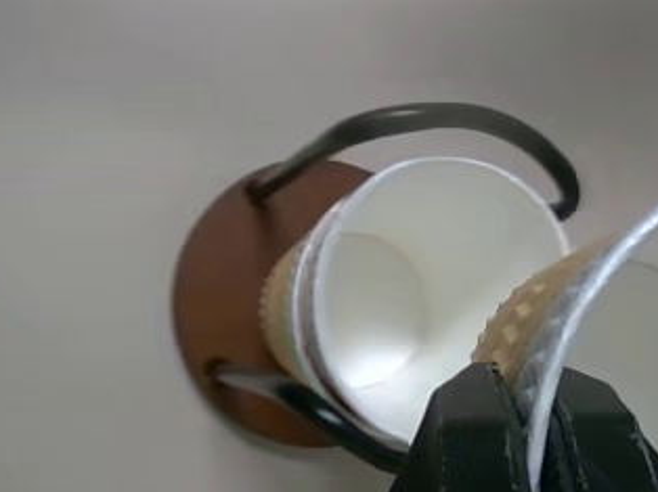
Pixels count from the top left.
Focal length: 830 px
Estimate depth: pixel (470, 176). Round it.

Estimated at 22cm.

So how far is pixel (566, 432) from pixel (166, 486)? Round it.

Approximately 24cm.

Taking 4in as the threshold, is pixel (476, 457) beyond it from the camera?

No

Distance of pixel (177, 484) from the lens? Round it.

Depth: 29cm.

